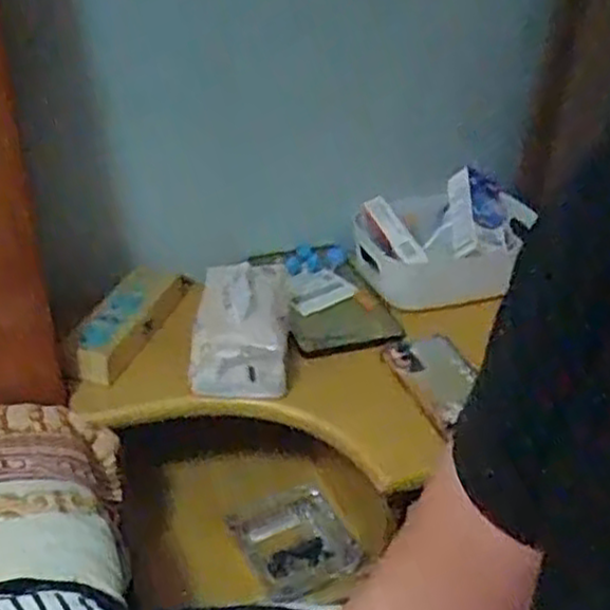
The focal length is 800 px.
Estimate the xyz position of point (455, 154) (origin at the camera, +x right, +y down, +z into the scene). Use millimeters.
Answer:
(200, -200, 1098)

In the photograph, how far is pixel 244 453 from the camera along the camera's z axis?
2.889 feet

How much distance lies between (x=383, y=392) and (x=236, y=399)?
0.148 meters

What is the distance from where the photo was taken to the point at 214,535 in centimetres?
83.1

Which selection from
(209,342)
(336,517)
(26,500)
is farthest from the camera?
(336,517)

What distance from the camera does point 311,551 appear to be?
80.4 centimetres

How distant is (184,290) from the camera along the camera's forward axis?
0.901m

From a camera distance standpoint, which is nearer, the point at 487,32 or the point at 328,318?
the point at 328,318

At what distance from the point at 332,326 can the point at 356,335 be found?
2.8 centimetres

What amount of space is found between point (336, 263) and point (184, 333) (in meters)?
0.216

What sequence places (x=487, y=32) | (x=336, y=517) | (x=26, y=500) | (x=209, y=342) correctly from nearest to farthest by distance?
(x=26, y=500)
(x=209, y=342)
(x=336, y=517)
(x=487, y=32)

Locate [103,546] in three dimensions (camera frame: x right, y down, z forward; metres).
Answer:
(-0.146, 0.174, 0.564)

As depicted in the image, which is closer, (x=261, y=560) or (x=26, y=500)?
(x=26, y=500)

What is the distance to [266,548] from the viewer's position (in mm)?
826

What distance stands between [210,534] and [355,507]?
6.09 inches

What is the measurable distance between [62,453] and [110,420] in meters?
0.087

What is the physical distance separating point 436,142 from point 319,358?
1.268 feet

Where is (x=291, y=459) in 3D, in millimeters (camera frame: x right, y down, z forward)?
(-15, 171, 882)

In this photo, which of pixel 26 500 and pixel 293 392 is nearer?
pixel 26 500

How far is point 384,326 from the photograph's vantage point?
88.1cm

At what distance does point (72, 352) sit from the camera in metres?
0.784

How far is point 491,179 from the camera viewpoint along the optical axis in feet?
3.026

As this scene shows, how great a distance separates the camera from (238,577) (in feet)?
2.652
